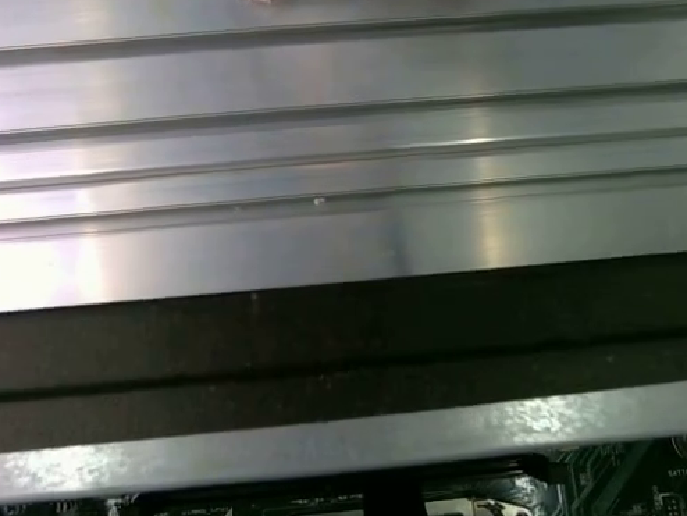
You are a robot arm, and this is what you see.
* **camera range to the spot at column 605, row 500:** 20.1 centimeters
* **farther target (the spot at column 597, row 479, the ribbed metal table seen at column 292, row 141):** the ribbed metal table seen at column 292, row 141
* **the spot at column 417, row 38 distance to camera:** 25.2 centimeters
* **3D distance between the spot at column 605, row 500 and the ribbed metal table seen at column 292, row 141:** 18.6 centimeters
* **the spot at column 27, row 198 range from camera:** 23.3 centimeters
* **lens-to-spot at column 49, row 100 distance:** 23.8 centimeters
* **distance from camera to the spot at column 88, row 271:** 23.2 centimeters
